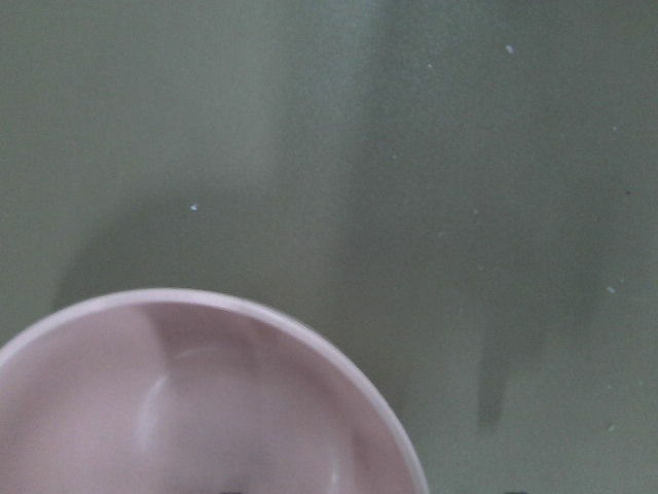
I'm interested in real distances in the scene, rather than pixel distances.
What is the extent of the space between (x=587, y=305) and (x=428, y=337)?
57 millimetres

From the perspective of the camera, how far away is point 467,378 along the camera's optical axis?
0.565ft

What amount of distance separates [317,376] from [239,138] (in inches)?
3.52

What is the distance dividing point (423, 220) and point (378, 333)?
4.4 cm

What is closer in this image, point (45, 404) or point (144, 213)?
point (45, 404)

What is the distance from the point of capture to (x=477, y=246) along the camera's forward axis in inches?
6.65

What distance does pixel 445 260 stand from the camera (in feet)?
0.56

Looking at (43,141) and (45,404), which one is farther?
(43,141)

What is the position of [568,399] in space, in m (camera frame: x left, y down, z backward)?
(-0.086, 0.056, -0.171)

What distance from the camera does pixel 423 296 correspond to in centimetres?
17.1

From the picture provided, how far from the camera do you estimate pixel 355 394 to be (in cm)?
12.9

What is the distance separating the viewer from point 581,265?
168mm

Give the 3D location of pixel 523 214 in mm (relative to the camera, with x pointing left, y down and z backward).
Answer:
(-68, -11, -167)

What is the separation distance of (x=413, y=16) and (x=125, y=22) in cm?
10.2

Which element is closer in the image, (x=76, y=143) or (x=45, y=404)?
(x=45, y=404)

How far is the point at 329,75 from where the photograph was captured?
0.17 metres

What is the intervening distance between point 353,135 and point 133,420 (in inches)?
5.14

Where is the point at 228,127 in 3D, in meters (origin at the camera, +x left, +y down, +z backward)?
(0.036, -0.042, -0.171)

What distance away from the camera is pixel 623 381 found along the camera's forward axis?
16.9cm

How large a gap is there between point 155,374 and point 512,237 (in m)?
0.14

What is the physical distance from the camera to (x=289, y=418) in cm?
17.4
